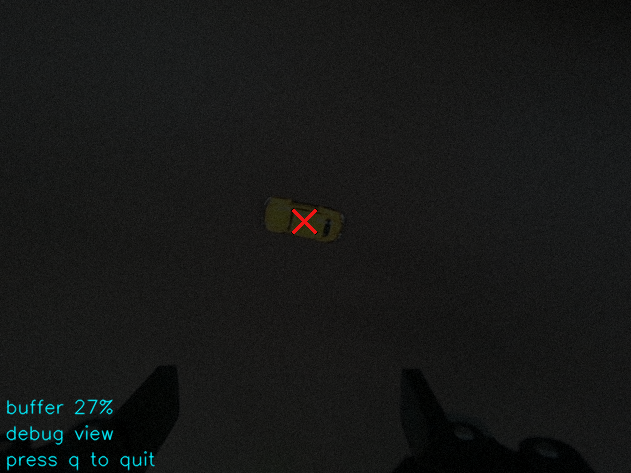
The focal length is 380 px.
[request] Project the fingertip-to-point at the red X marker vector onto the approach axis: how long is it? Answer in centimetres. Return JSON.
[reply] {"estimate_cm": 35.1}
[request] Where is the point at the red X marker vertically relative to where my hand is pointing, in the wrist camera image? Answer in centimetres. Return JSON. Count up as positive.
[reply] {"up_cm": 4.2}
